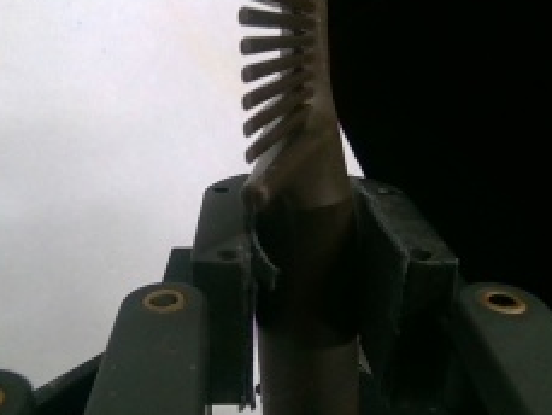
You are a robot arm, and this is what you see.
**Question:** Give me the depth of point column 181, row 3. Give it in inches.
**Answer:** Roughly 11.7 in

**Question:** What's the camera depth reading for point column 39, row 92, in inches?
**Answer:** Roughly 7.7 in

**Question:** Please determine how far apart point column 203, row 305 and point column 406, row 295 are. Give it in inches.
**Answer:** Roughly 1.2 in

**Question:** Along the viewing direction, how far away is point column 169, row 100, in inches?
**Answer:** Roughly 10.1 in

**Question:** How far apart are point column 153, row 119 and point column 39, row 92 in real space, point to point, in inches?
**Answer:** Roughly 2.3 in

**Question:** Where along the depth axis is point column 203, row 305, counting from the camera, in inches?
**Answer:** Roughly 2.8 in

**Question:** Report the depth value at point column 239, row 102. Give it in inches.
**Answer:** Roughly 12.0 in

